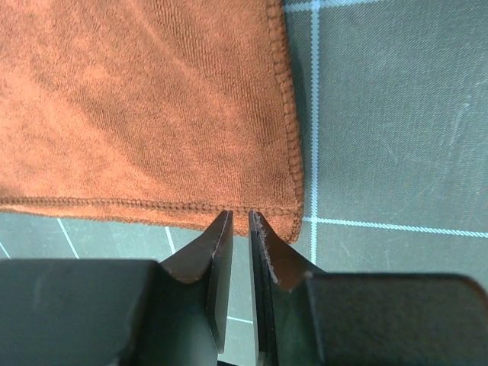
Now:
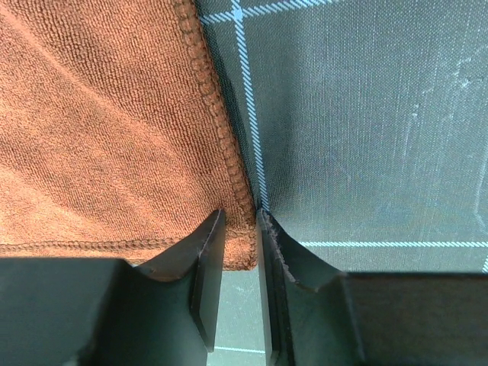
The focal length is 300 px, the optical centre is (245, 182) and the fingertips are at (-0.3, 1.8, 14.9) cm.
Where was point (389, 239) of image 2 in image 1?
[428, 225]
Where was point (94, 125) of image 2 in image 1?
[176, 94]
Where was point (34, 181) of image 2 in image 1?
[115, 141]
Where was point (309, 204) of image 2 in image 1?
[355, 183]
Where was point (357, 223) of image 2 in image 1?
[398, 206]
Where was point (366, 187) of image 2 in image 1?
[411, 171]
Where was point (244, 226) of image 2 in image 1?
[293, 201]
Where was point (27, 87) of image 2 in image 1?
[126, 58]
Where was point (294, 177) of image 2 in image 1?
[345, 156]
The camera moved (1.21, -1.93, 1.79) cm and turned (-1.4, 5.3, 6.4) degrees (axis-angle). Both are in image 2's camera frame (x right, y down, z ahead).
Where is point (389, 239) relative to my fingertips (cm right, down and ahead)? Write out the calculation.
Same point in image 1: (428, 225)
Lens distortion: small
Without the rotation = (428, 225) rotated by (1.4, -5.3, -6.4) degrees = (395, 198)
Parallax in y = 198 - 239 = -41 px
Pixels from centre = 198 - 182 = 16 px
Depth = (focal length * move down - pixels from centre * move ahead) / parallax = (300 * (-1.93) - 16 * 1.79) / (-41) = (-579 - 28.64) / (-41) = -607.64 / (-41) = 14.8 cm
Right of the camera = (x - centre x) * depth / focal length = (389 - 245) * 14.8 / 300 = 7.1 cm
Down from the camera = (y - centre y) * depth / focal length = (239 - 182) * 14.8 / 300 = 2.8 cm
From the fingertips = (right, down, depth) - fingertips = (7.1, 2.8, 14.8) - (-0.3, 1.8, 14.9) = (7.4, 1.0, -0.1) cm
Is that point where the fingertips would close? no
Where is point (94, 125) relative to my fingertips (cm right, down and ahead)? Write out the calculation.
Same point in image 1: (176, 94)
Lens distortion: small
Without the rotation = (176, 94) rotated by (1.4, -5.3, -6.4) degrees = (135, 94)
Parallax in x = 135 - 94 = 41 px
Pixels from centre = 135 - 245 = -110 px
Depth = (focal length * move right - pixels from centre * move ahead) / parallax = (300 * 1.21 - (-110) * 1.79) / 41 = (363 - (-196.9)) / 41 = 559.9 / 41 = 13.7 cm
Right of the camera = (x - centre x) * depth / focal length = (94 - 245) * 13.7 / 300 = -6.9 cm
Down from the camera = (y - centre y) * depth / focal length = (125 - 182) * 13.7 / 300 = -2.6 cm
From the fingertips = (right, down, depth) - fingertips = (-6.9, -2.6, 13.7) - (-0.3, 1.8, 14.9) = (-6.6, -4.4, -1.2) cm
Is that point where the fingertips would close? no
